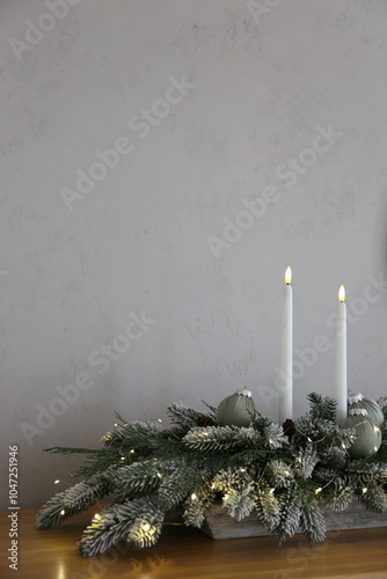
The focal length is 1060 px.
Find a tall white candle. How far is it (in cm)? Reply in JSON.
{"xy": [286, 353], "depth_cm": 178.3}
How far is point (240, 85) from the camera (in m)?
2.043
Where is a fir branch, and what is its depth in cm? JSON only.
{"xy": [123, 526], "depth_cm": 157.5}
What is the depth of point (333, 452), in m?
1.683
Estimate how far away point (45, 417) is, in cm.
191.0
